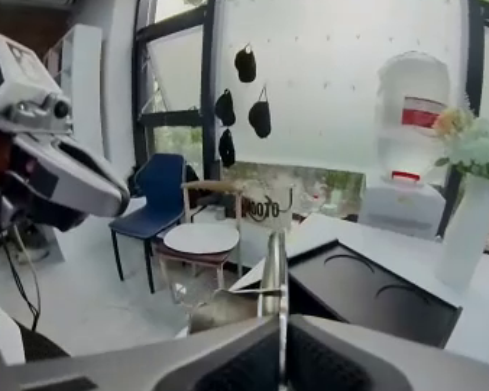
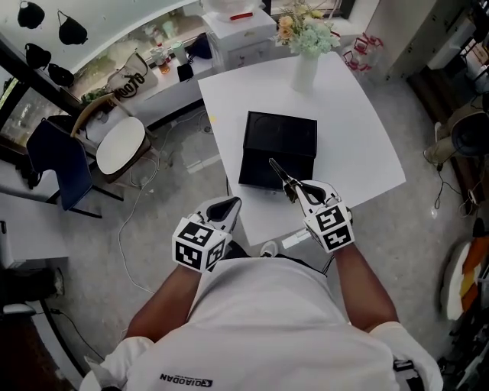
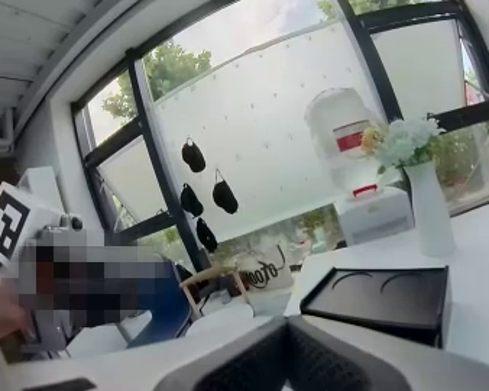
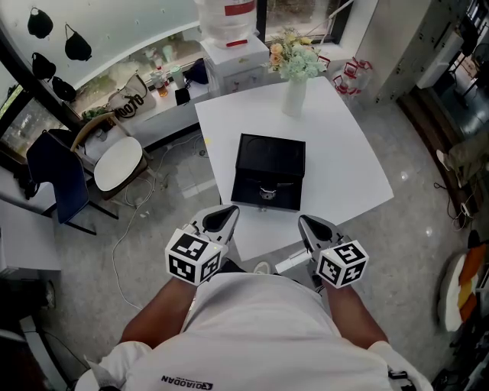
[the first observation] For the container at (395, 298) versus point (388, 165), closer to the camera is the container at (395, 298).
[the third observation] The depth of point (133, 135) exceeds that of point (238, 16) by 0.37 m.
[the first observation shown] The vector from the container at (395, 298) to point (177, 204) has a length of 1.50 m.
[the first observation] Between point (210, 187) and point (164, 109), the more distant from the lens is point (164, 109).
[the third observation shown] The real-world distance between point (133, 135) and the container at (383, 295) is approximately 2.11 m.
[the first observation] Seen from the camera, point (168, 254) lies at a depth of 1.13 m.
